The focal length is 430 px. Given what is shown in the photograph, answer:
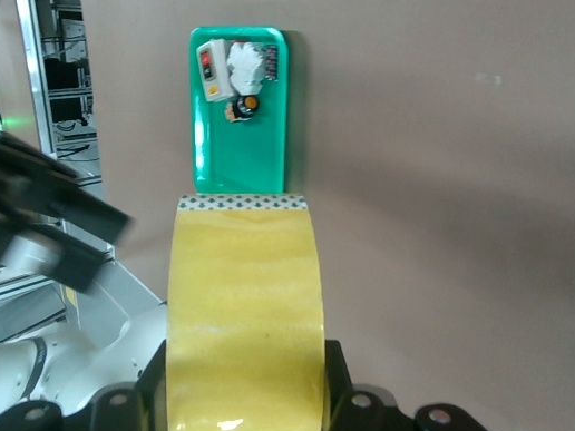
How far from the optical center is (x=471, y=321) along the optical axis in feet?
1.867

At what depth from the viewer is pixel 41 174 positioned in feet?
0.755

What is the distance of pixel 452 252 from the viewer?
1.851ft

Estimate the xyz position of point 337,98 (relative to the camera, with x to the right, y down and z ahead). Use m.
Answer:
(0.073, -0.174, 0.637)

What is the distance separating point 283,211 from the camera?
0.182 meters

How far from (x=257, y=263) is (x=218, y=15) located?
0.737 metres

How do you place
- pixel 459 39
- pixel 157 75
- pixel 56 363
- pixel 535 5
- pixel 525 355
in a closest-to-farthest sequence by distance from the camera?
pixel 535 5
pixel 459 39
pixel 525 355
pixel 56 363
pixel 157 75

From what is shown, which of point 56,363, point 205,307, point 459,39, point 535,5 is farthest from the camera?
point 56,363

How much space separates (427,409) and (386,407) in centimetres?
1.5

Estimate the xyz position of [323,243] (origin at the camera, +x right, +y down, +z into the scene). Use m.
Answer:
(0.061, 0.047, 0.732)

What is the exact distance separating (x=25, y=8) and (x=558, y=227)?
189.2cm

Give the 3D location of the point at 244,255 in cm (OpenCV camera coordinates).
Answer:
(-1.7, 1.5, 16.6)

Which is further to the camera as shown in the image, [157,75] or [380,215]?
[157,75]

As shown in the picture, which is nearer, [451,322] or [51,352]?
[451,322]

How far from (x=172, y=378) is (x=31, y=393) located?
0.694 meters

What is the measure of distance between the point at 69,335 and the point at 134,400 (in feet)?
2.449

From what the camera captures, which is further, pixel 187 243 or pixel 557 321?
pixel 557 321

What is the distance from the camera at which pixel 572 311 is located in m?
0.478

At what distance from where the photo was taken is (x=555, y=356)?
0.504 metres

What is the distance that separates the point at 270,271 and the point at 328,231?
558 mm

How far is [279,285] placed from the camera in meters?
0.160

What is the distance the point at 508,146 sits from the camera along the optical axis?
1.587 feet

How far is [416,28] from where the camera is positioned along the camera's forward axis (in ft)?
1.723
